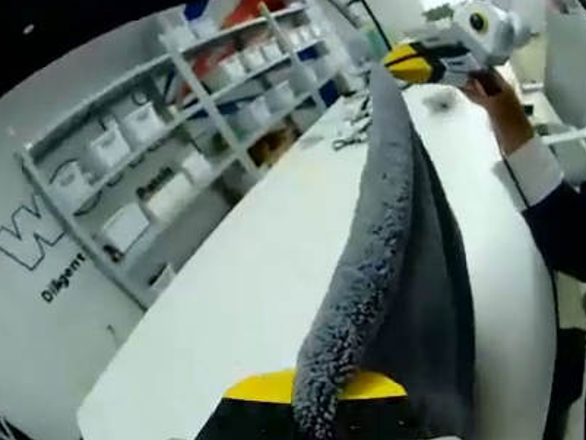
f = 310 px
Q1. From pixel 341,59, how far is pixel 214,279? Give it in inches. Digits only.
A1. 191.2

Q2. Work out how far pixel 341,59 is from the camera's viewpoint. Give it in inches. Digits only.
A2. 185.2

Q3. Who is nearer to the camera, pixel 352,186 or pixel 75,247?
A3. pixel 352,186

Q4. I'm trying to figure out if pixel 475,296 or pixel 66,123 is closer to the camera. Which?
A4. pixel 475,296

